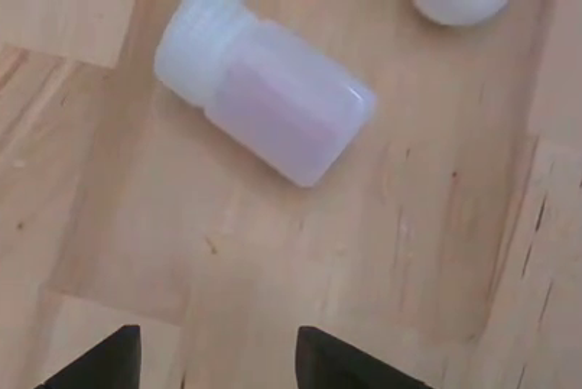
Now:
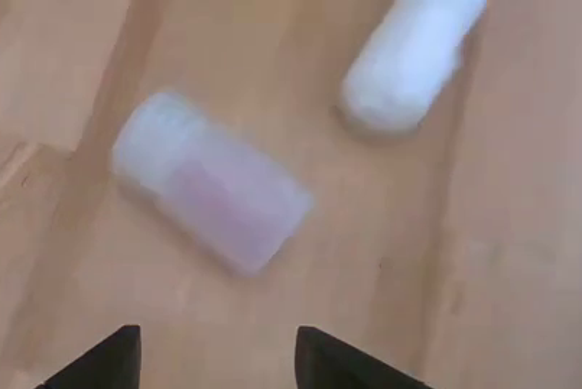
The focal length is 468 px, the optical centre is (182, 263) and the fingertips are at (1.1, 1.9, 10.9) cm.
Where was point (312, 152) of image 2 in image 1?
[376, 45]
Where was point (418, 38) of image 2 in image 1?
out of view
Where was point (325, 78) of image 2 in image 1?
out of view
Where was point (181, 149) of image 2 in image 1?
[227, 53]
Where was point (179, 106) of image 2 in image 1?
[225, 3]
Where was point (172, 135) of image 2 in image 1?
[217, 37]
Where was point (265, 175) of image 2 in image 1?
[321, 76]
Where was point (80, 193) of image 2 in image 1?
[120, 112]
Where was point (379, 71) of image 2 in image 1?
out of view
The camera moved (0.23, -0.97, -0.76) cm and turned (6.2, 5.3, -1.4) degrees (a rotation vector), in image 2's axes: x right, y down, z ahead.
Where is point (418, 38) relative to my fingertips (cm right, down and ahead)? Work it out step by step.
Same point in image 1: out of view, so can't triangulate
Depth by eye ≈ 16.2 cm
Right of the camera ≈ 8.3 cm
Down from the camera ≈ -7.9 cm
From the fingertips = (right, down, depth) - fingertips = (8.3, -7.9, 16.2) - (1.1, 1.9, 10.9) = (7.2, -9.8, 5.3) cm
Between the fingers? no
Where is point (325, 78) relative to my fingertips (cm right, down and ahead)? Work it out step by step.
Same point in image 1: out of view, so can't triangulate
Depth by eye ≈ 18.2 cm
Right of the camera = (x - centre x) · depth / focal length = (325 - 182) · 18.2 / 468 = 5.6 cm
Down from the camera = (y - centre y) · depth / focal length = (78 - 263) · 18.2 / 468 = -7.2 cm
From the fingertips = (right, down, depth) - fingertips = (5.6, -7.2, 18.2) - (1.1, 1.9, 10.9) = (4.5, -9.1, 7.3) cm
Between the fingers? no
